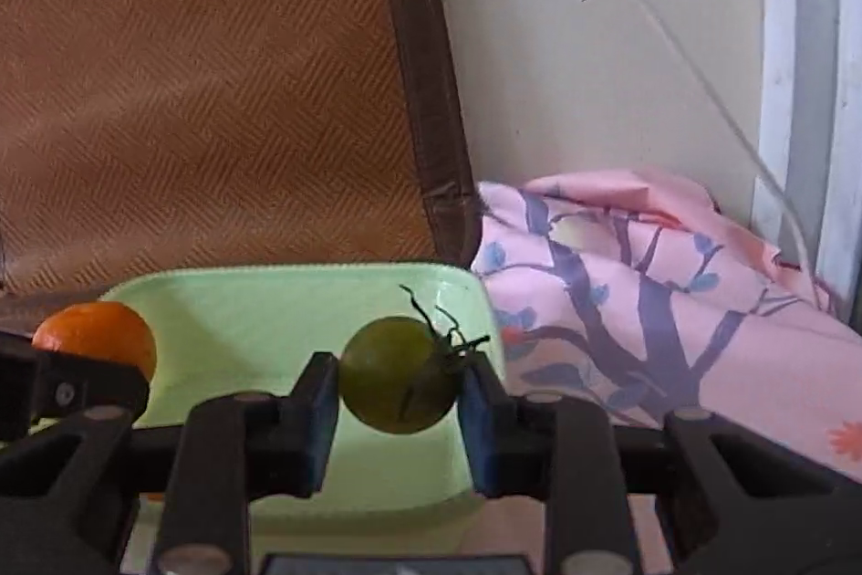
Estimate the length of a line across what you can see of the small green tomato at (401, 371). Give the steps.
Physical size ≈ 2.5 cm
Edge pixels: (370, 427), (430, 319)
Size in the image = √((430 − 370)² + (427 − 319)²) = 124 px
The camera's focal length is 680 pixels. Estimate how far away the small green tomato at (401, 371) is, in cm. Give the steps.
Distance from the camera = focal length × physical size ÷ size in the image = 680 × 2.5 ÷ 124 = 13.7 cm
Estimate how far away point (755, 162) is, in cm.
33.9
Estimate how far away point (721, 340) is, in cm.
30.3
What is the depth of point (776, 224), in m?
0.474
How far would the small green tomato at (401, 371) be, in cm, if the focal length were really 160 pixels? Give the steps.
Distance from the camera = focal length × physical size ÷ size in the image = 160 × 2.5 ÷ 124 = 3.2 cm
